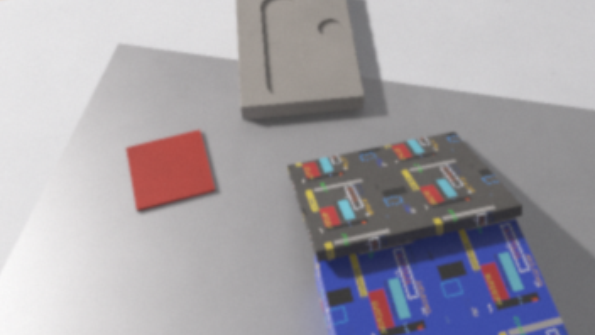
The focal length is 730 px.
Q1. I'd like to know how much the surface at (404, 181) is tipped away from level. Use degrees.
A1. 30 deg

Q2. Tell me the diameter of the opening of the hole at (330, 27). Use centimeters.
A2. 2 cm

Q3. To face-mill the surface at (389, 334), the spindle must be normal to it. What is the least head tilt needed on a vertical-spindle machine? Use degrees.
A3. 0 deg

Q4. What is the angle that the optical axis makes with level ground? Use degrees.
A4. 56 deg

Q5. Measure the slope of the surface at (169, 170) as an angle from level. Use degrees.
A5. 0 deg

